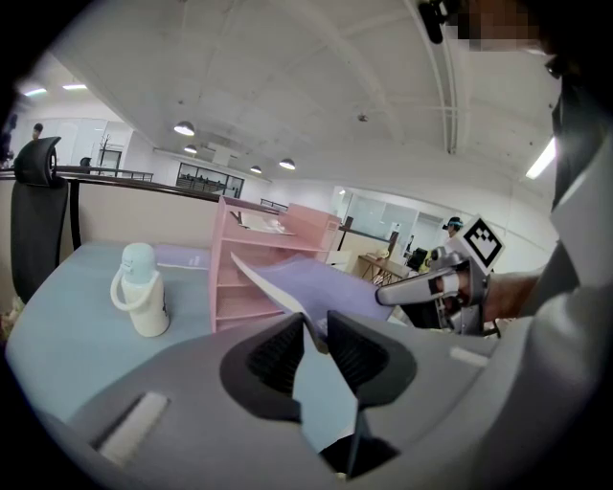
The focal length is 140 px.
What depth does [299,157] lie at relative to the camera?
5176mm

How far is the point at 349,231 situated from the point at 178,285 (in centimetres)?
144.8

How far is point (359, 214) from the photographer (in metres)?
5.342

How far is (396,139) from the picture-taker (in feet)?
9.550

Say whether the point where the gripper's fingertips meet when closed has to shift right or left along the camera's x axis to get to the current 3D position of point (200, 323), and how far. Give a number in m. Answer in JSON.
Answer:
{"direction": "left", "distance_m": 0.258}

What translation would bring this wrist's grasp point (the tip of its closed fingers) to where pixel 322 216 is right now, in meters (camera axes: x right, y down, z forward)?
(0.033, -0.125, 0.290)

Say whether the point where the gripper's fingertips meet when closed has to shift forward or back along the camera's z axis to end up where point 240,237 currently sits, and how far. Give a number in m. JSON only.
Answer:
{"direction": "forward", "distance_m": 0.123}

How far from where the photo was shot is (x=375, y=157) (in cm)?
339.0

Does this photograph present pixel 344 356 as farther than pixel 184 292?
No

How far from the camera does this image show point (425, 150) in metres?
2.564

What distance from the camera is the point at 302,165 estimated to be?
5.108 metres

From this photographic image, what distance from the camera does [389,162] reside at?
3.185 metres

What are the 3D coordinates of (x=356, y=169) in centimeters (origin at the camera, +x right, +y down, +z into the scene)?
(141.9, -210.2, 380.1)

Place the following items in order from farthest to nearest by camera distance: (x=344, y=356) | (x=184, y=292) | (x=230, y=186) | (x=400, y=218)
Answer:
(x=230, y=186) → (x=400, y=218) → (x=184, y=292) → (x=344, y=356)

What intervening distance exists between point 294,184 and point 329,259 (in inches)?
208.17

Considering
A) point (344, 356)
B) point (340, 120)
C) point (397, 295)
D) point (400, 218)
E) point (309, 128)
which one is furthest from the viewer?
point (400, 218)

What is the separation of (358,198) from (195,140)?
260.43 inches

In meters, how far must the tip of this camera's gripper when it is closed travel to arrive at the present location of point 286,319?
0.027

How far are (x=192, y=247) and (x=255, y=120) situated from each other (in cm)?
472.8

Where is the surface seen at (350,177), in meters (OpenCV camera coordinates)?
(1.251, -1.919, 3.963)

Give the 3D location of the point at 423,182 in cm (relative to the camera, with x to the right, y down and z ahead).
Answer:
(273.6, -141.5, 270.8)

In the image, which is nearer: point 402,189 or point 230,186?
point 402,189

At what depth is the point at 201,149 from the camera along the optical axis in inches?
167.52

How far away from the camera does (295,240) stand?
34.9 cm

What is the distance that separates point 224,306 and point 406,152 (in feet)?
14.587

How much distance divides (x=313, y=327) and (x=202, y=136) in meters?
6.733
